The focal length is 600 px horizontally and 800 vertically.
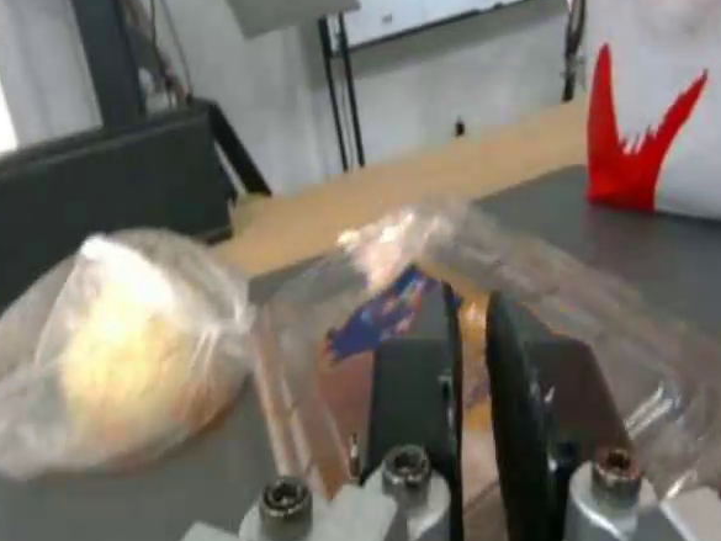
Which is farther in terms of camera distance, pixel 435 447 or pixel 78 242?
pixel 78 242

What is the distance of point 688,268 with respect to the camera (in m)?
0.298

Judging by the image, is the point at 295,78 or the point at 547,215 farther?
the point at 295,78

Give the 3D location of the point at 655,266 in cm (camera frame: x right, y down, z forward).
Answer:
(15.9, -0.2, 31.0)

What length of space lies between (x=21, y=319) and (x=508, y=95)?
3215 mm

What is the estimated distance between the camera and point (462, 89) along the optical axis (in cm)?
318.2

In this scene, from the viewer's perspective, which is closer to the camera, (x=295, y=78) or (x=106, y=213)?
(x=106, y=213)

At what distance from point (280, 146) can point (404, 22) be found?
724 millimetres

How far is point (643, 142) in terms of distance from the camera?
1.144ft

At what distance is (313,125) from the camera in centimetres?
294.9

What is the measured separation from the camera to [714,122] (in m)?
0.293

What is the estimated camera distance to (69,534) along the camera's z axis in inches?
9.57

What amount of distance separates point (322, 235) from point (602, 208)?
0.728 ft

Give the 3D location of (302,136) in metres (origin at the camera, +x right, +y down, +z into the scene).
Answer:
(-0.265, -0.475, 2.947)

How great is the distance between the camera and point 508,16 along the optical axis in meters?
3.179

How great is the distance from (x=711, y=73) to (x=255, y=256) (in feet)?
1.129

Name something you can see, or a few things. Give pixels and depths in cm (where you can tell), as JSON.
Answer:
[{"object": "clear clamshell tray", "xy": [620, 333]}, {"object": "black tissue box", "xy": [89, 196], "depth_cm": 52.0}]

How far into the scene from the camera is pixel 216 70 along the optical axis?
2.800 meters
